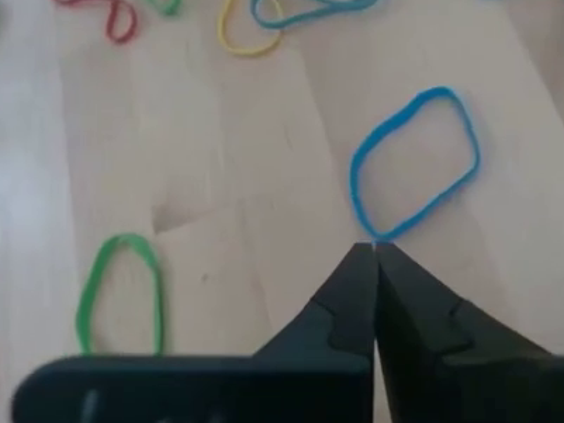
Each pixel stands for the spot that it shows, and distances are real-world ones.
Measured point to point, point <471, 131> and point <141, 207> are 16.0 cm apart.
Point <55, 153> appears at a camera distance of 26.5 cm.
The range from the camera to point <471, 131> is 18.2 cm.
